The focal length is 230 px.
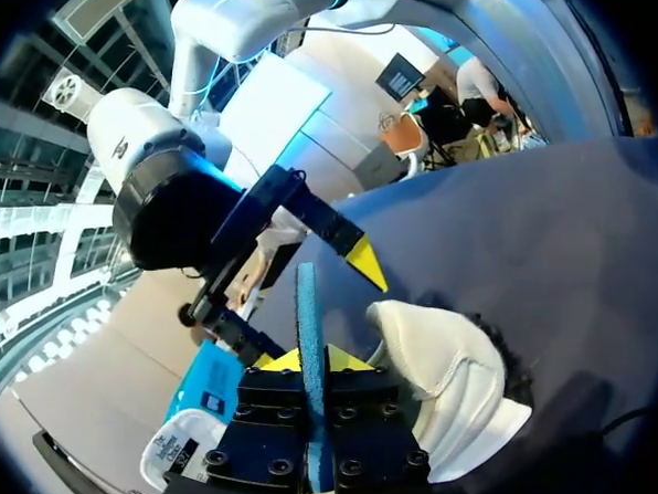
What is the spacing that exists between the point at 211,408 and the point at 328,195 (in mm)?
1960

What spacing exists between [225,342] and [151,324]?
2.612 m

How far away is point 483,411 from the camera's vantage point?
0.069 meters

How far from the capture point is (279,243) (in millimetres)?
1888

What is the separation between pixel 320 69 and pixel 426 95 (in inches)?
42.96

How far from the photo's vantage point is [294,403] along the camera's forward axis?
6.8 centimetres

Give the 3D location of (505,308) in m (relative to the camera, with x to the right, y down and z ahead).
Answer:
(0.145, 0.048, 0.146)

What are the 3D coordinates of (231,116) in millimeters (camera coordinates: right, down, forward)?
(-782, -1077, 1576)

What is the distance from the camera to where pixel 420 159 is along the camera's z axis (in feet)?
4.960

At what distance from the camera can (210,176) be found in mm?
113

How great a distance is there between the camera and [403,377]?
0.242 feet

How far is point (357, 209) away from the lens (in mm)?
654

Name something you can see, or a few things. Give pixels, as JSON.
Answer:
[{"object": "insole", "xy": [307, 306]}]

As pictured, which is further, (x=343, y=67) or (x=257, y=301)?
(x=343, y=67)

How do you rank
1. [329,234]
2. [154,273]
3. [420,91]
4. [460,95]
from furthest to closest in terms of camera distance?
[154,273], [420,91], [460,95], [329,234]

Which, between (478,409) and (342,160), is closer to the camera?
(478,409)

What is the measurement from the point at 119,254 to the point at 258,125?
20.025ft

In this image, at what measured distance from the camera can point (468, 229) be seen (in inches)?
9.39
